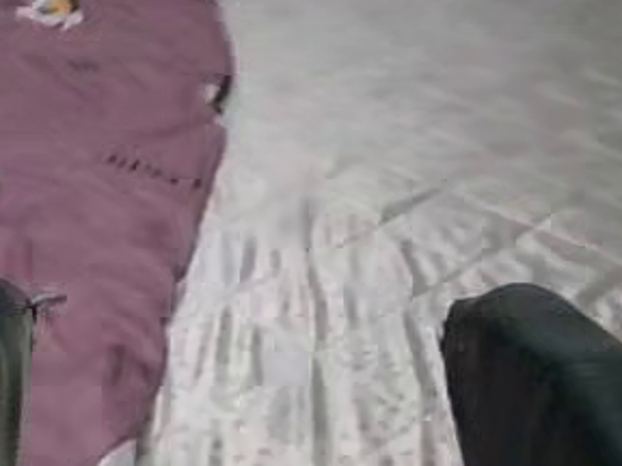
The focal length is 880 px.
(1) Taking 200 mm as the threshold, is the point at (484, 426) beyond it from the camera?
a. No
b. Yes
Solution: a
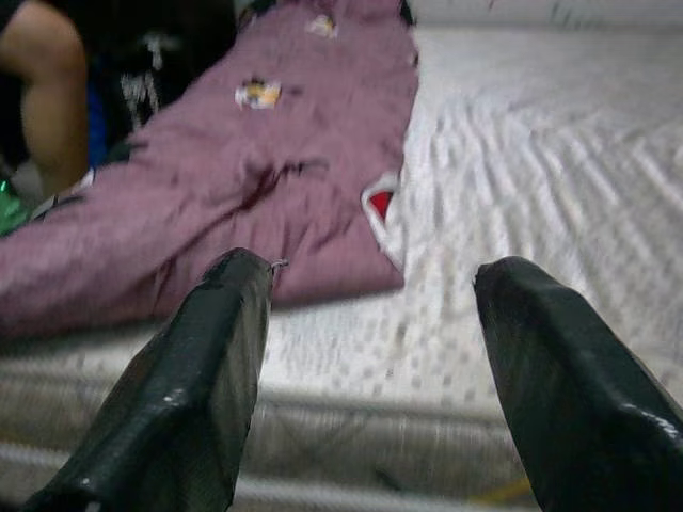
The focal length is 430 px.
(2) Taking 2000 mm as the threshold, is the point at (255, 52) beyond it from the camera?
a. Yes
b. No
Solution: b
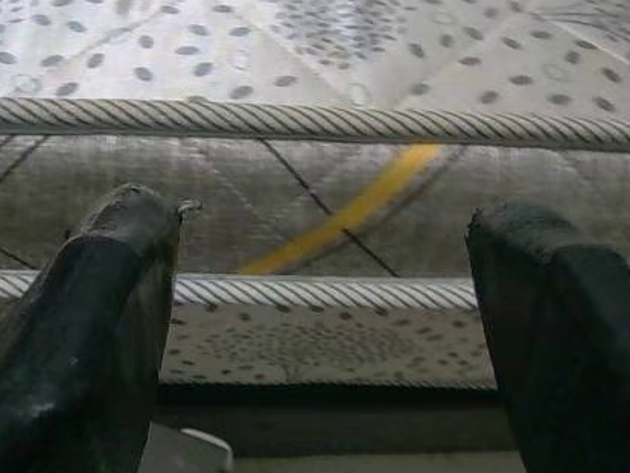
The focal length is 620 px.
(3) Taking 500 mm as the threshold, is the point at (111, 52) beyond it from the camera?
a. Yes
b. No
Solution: b
